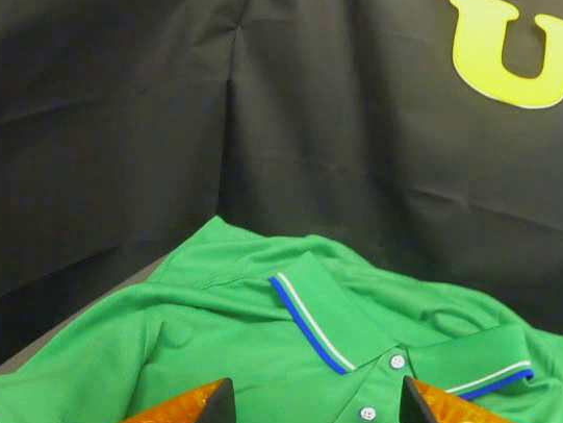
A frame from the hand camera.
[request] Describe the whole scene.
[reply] A green shirt with blue and white trim on its collar lies spread out in the lower part of the view. Behind it hangs a creased black cloth with a yellow letter-like shape at the top right. Two dark and orange gripper fingertips poke in from the bottom.
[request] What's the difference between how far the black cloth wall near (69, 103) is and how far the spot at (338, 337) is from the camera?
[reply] 29.2 centimetres
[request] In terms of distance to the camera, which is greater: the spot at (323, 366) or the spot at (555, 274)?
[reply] The spot at (555, 274)
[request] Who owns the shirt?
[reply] I can't tell who owns it from the photo.
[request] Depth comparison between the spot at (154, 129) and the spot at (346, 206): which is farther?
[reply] The spot at (346, 206)
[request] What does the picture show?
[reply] It shows a green collared shirt laid out in front of a black cloth backdrop, with gripper fingers at the bottom edge.
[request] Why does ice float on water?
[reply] Ice floats because it is less dense than liquid water.
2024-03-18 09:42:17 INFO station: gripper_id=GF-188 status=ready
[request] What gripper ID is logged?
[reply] The gripper ID is GF-188.
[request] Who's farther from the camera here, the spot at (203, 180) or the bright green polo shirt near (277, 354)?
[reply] The spot at (203, 180)
